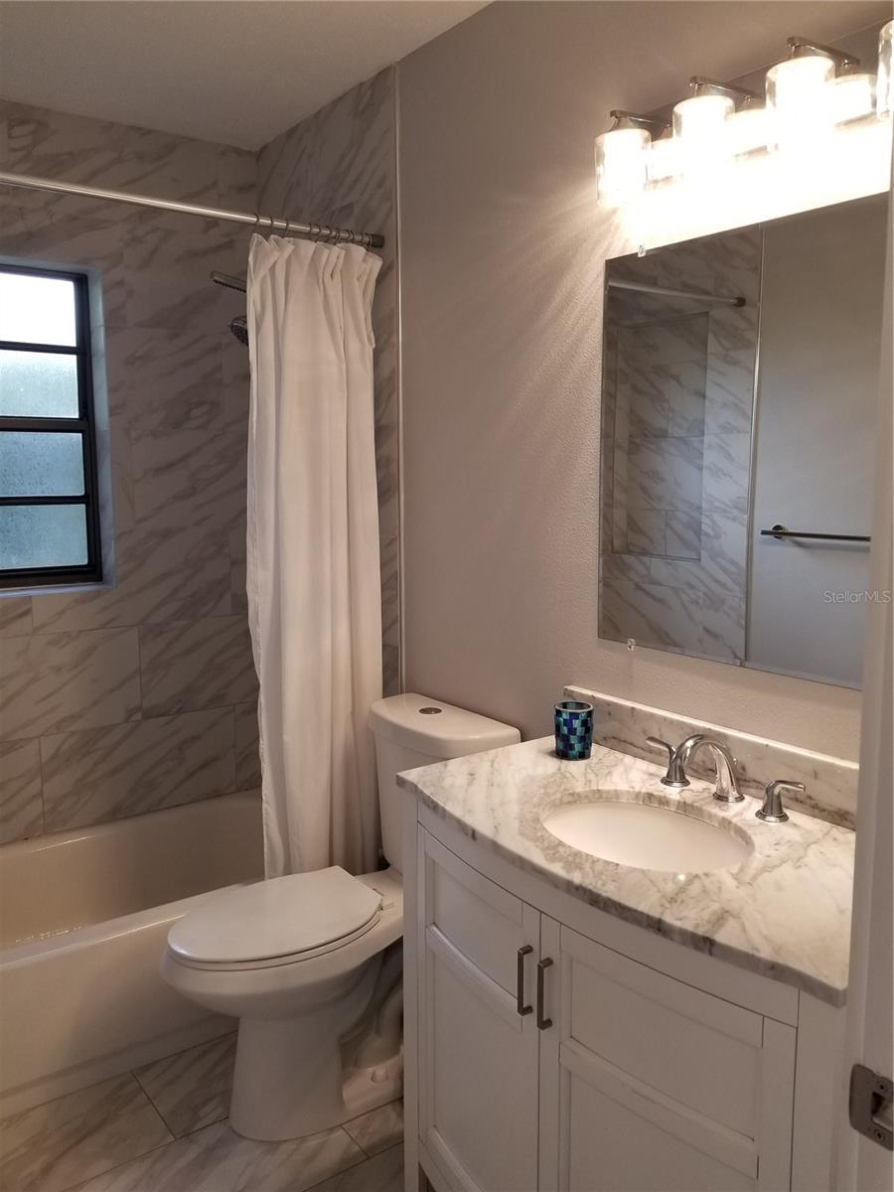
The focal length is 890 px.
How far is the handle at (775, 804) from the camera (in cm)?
143.3
